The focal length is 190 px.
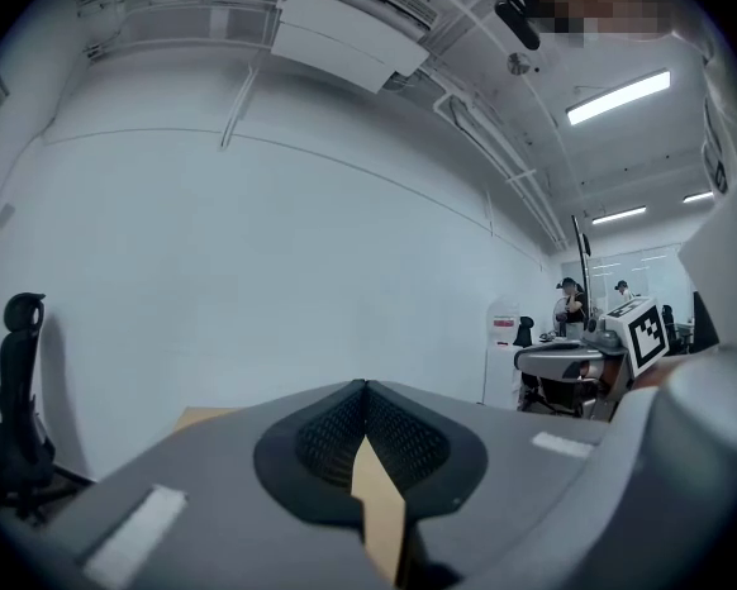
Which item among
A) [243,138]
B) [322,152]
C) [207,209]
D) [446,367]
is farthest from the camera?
[446,367]

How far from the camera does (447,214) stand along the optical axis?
1524mm

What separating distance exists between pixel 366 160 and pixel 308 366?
1313 mm

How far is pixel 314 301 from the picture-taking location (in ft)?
2.940

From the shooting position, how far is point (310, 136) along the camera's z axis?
3.084 ft

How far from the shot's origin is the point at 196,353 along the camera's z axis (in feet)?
2.007

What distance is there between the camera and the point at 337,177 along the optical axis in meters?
1.013

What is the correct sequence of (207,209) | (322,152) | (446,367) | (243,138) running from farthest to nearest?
(446,367) → (322,152) → (243,138) → (207,209)

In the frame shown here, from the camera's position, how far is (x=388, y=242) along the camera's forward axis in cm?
115.3

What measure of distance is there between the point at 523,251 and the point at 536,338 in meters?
1.393

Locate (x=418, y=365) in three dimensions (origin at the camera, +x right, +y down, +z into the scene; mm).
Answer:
(330, 462, 1202)

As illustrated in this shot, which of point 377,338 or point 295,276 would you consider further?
point 377,338

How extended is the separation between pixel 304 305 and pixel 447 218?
1.375m

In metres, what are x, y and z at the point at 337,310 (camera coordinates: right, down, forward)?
(-0.156, 0.080, 0.950)

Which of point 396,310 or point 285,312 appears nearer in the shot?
point 285,312

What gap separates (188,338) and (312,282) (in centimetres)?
60.9

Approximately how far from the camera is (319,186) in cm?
95.2

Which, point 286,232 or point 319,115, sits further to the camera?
point 319,115

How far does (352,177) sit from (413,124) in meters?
1.149

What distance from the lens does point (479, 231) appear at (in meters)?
1.803

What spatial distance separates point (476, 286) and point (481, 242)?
52.2 centimetres

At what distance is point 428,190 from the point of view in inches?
56.36

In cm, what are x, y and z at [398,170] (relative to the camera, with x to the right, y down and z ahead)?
(22.9, -93.4, 127.7)
